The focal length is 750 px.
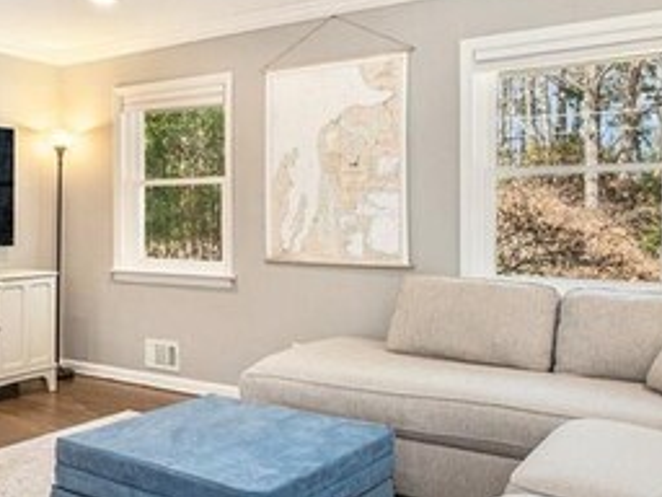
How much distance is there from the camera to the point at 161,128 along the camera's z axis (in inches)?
202

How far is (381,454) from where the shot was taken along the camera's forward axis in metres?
2.61

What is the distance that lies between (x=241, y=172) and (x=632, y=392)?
255 centimetres

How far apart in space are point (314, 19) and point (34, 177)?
240cm

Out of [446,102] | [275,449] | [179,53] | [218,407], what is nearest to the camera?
[275,449]

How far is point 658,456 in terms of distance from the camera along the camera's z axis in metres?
2.45

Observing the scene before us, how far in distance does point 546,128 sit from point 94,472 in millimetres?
2879

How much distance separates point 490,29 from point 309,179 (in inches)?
50.1

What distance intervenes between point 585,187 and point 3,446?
323 centimetres

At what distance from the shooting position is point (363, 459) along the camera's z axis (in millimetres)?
2477

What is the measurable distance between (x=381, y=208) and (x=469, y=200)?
476 millimetres

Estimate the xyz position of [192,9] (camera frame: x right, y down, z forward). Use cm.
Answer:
(-86, -146, 446)

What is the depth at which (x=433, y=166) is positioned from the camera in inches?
166

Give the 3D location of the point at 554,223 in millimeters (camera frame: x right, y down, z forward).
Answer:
(1089, -133, 4081)

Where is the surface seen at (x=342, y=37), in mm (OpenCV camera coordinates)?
(38, -1232, 4418)

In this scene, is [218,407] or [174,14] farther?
[174,14]

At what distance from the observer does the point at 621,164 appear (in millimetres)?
3924

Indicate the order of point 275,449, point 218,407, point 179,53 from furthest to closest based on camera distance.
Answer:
point 179,53 → point 218,407 → point 275,449

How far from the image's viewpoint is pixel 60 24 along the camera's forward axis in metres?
4.64

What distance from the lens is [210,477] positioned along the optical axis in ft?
6.86

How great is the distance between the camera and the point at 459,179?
4150 mm

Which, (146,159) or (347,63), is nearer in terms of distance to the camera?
(347,63)

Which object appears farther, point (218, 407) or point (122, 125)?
point (122, 125)
